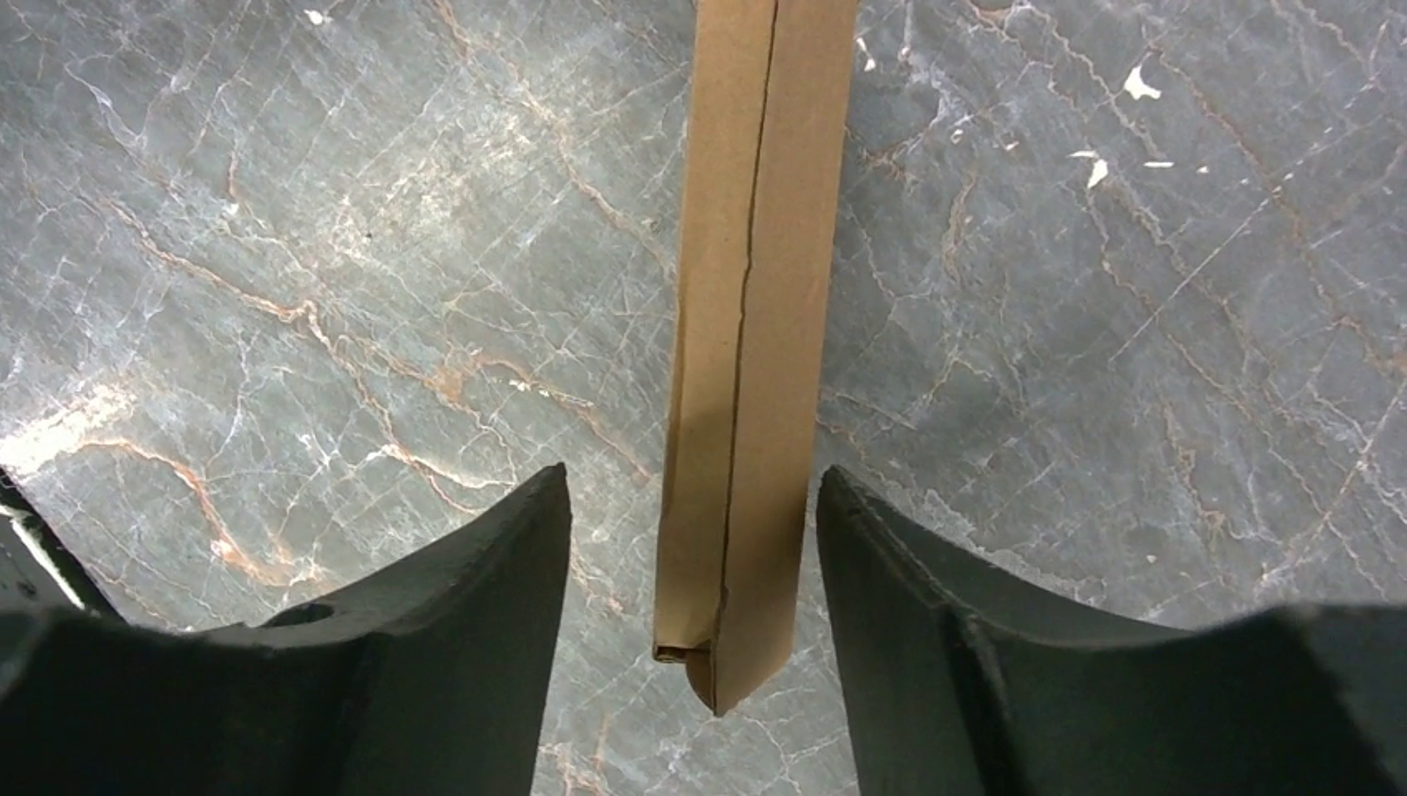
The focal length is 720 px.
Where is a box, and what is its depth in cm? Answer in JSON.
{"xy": [774, 45], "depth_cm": 10.9}
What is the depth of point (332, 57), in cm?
19.5
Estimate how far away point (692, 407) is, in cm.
12.8
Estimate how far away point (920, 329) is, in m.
0.21
